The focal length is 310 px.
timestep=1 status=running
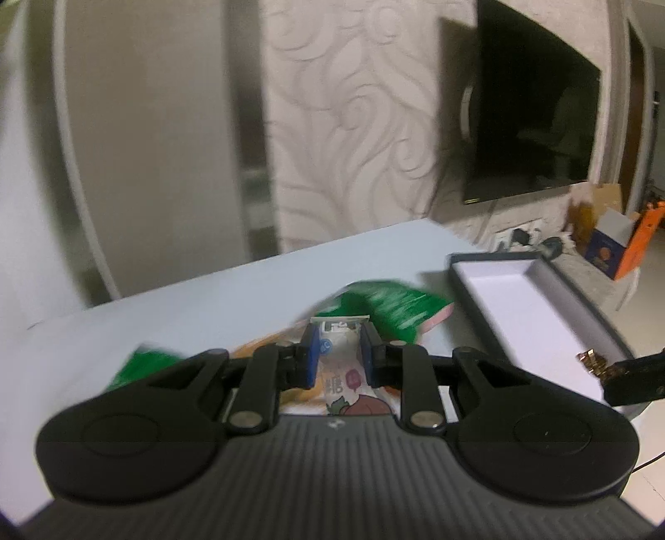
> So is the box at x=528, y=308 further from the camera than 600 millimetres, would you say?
No
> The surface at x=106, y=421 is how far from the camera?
Roughly 49 millimetres
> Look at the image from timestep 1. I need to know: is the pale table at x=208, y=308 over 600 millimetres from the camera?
No
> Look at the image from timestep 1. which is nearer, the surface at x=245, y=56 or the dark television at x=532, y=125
The surface at x=245, y=56
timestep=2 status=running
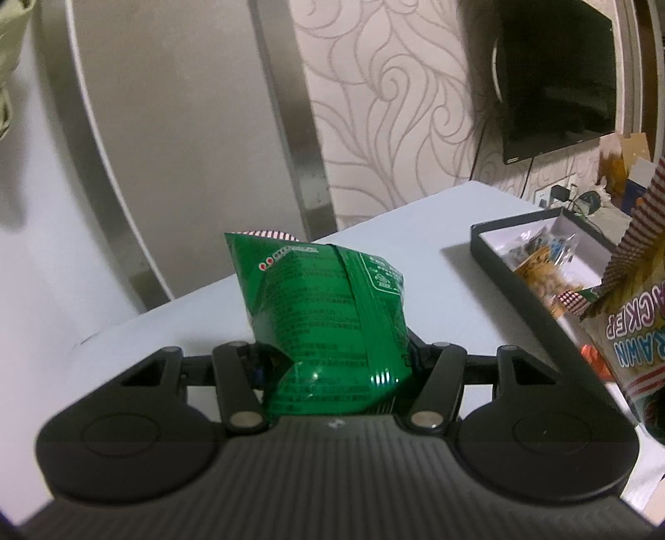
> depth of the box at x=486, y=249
Roughly 330 millimetres
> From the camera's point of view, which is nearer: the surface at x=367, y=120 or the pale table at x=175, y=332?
The pale table at x=175, y=332
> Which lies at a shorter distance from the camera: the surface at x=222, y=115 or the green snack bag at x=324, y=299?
The green snack bag at x=324, y=299
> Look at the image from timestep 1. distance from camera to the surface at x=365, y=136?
Roughly 594 millimetres
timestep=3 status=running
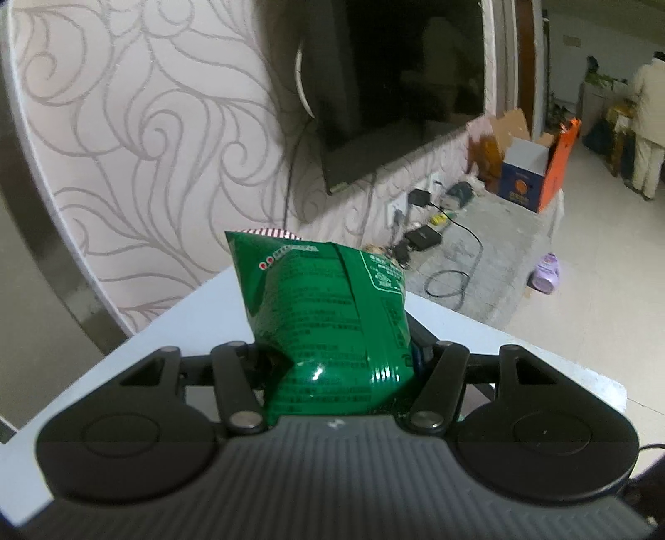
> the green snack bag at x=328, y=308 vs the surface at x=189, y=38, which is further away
The surface at x=189, y=38
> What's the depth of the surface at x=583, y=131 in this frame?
Roughly 3227 millimetres
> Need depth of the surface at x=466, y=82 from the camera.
Roughly 873 millimetres
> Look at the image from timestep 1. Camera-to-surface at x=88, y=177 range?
Roughly 353 millimetres
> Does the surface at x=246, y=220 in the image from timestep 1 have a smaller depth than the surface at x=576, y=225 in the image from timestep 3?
Yes
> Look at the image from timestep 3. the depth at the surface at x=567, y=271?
Roughly 1443 millimetres
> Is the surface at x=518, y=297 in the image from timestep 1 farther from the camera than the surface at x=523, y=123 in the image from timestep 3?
No
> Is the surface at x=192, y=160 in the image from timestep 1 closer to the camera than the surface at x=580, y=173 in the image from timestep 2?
Yes
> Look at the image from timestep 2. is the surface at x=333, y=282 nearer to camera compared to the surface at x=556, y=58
Yes
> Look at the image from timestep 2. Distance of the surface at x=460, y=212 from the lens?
Roughly 479 millimetres
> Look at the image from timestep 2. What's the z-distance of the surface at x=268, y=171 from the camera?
Roughly 474 millimetres
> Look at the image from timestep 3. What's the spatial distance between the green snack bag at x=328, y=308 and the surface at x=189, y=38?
Roughly 493 millimetres
